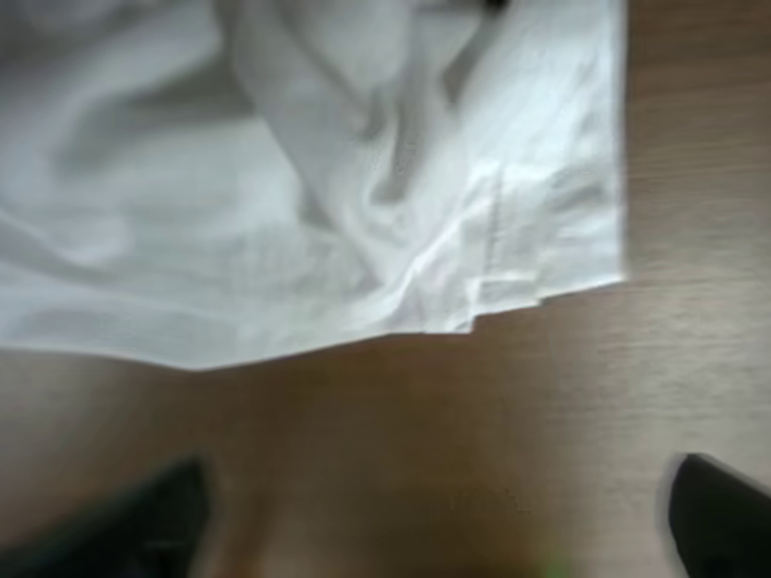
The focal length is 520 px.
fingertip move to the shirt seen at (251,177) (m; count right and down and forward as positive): (-0.07, -0.03, 0.12)
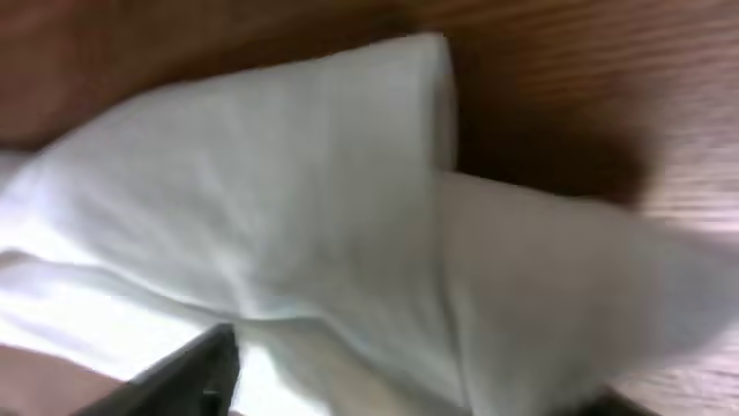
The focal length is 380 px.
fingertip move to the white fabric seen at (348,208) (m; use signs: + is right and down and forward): (0.00, -0.03, 0.02)
